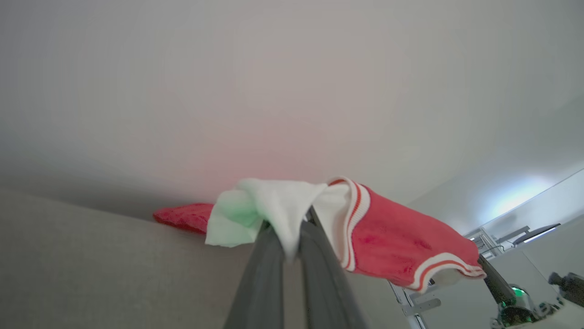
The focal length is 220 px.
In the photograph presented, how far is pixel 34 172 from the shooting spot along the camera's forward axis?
11.30 inches

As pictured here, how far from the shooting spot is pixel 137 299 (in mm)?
231

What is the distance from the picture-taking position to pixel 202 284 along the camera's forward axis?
0.29 metres

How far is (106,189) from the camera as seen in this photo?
12.87 inches

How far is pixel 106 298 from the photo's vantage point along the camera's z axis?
0.21 m

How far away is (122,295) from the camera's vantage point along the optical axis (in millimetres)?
225

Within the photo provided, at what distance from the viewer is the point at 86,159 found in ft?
0.96

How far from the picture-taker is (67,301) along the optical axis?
191mm

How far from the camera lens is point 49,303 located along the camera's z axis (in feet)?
0.60
